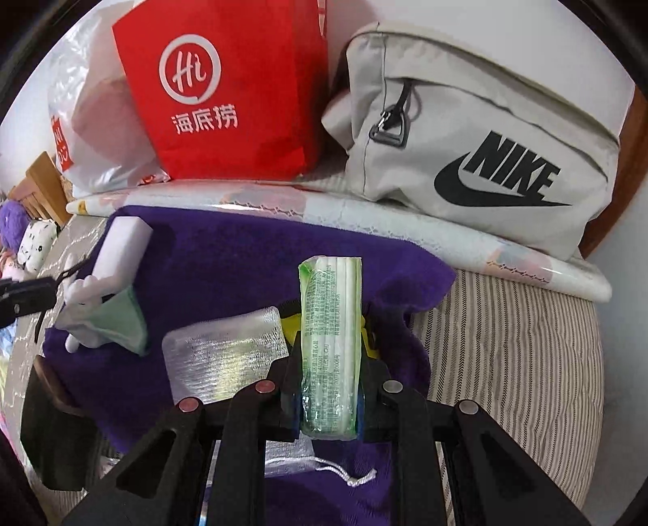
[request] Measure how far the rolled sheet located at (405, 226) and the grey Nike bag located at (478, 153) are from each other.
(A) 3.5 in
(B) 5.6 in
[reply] (A) 3.5 in
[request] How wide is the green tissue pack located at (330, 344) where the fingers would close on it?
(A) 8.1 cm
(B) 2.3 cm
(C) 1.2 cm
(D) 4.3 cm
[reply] (B) 2.3 cm
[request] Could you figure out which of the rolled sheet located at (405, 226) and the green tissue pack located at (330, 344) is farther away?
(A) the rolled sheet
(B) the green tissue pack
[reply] (A) the rolled sheet
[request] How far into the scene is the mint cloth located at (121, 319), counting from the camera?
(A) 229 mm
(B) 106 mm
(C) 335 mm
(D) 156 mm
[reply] (D) 156 mm
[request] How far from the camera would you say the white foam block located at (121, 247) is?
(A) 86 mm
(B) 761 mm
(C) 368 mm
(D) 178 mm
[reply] (D) 178 mm
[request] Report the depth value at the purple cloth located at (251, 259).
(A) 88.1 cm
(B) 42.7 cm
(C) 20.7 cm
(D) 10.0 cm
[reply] (C) 20.7 cm
